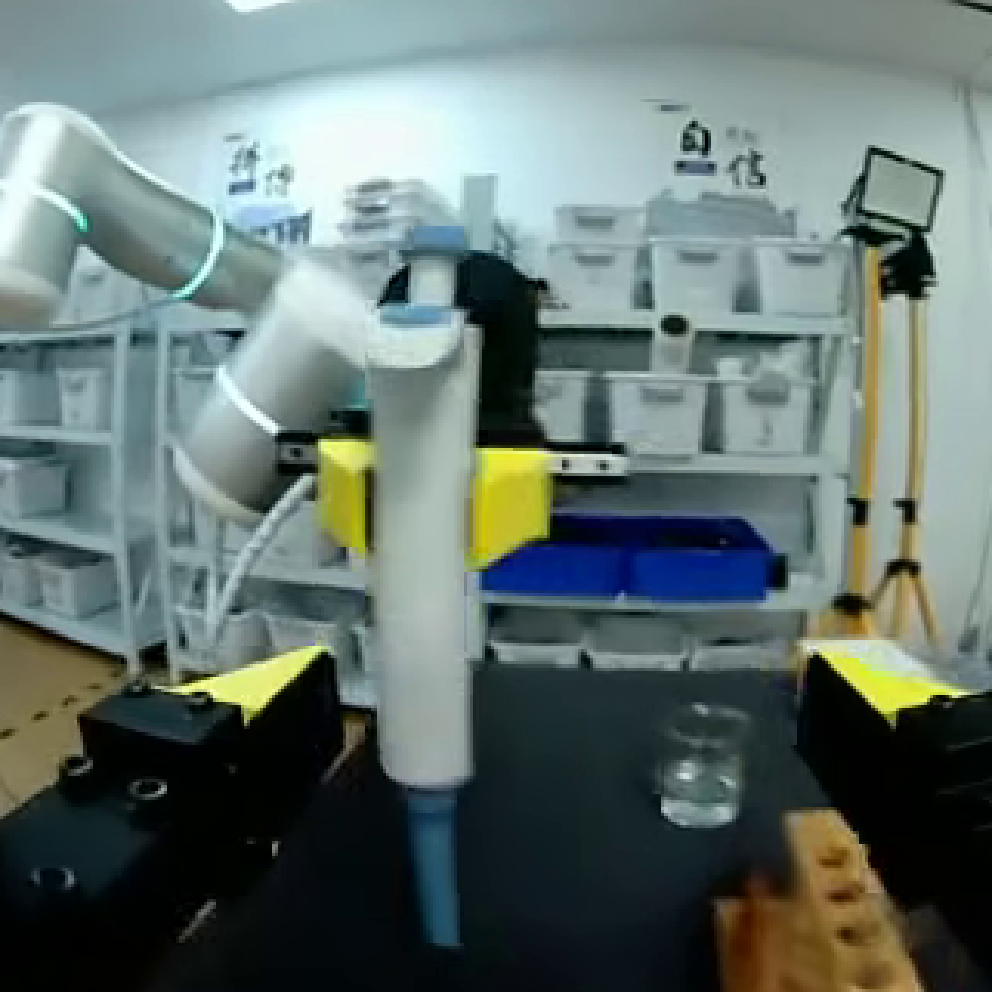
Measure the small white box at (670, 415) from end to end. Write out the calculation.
Actual size ≈ 26.0 cm
Edge pixels: (611, 413), (704, 417)
Size in pixels = sqrt((704 - 611)^2 + (417 - 413)^2) = 93 px
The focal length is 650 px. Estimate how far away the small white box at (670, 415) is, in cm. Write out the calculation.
Depth = focal length * actual size / size in pixels = 650 * 26.0 / 93 = 181.7 cm
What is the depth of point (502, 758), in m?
0.525
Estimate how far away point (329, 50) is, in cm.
239.4
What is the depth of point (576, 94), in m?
2.430
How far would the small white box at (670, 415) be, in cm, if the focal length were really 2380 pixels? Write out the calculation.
Depth = focal length * actual size / size in pixels = 2380 * 26.0 / 93 = 665.4 cm
